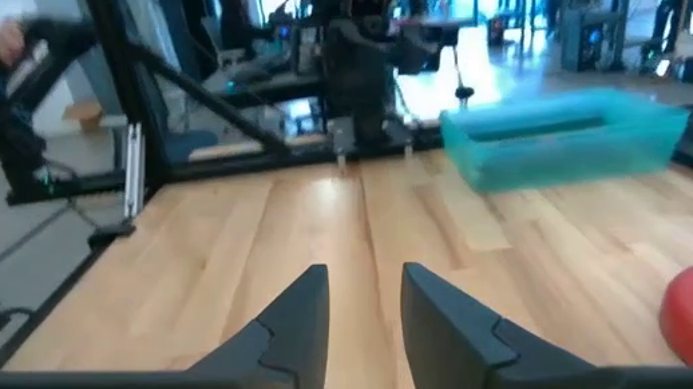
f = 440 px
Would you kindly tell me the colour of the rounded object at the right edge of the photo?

The rounded object at the right edge is red.

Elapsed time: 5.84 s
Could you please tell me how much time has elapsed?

The elapsed time is 5.84 seconds.

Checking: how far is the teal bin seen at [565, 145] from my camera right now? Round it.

20 inches

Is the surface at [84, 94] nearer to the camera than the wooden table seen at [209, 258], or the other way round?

the wooden table seen at [209, 258]

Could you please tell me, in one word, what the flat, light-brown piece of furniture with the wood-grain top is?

Table

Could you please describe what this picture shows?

Two dark gripper fingers reach over a wooden tabletop with a teal container near its far side and a rounded red object at the right edge, with a blurry room full of equipment behind.

